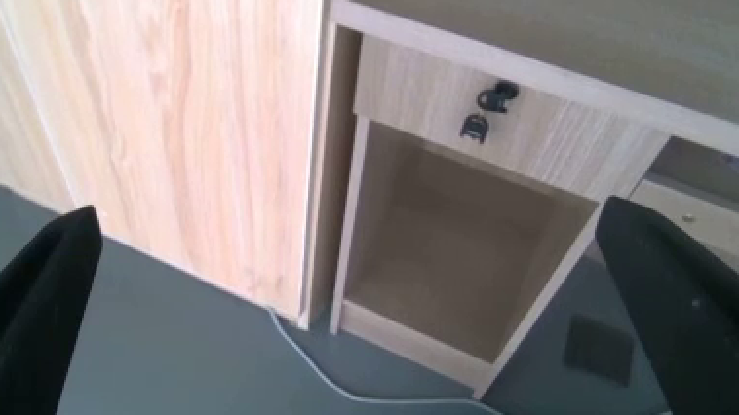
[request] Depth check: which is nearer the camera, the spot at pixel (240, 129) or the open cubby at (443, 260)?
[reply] The spot at pixel (240, 129)
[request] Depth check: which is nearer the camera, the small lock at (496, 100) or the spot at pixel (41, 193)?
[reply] The small lock at (496, 100)
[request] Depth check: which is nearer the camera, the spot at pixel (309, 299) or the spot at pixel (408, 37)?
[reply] The spot at pixel (408, 37)
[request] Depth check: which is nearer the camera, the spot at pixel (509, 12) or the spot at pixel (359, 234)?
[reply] The spot at pixel (509, 12)
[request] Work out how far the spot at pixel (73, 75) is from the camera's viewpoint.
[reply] 778 millimeters
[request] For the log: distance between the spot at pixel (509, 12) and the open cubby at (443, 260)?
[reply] 558 millimeters
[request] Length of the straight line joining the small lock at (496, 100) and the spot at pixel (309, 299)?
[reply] 499 millimeters
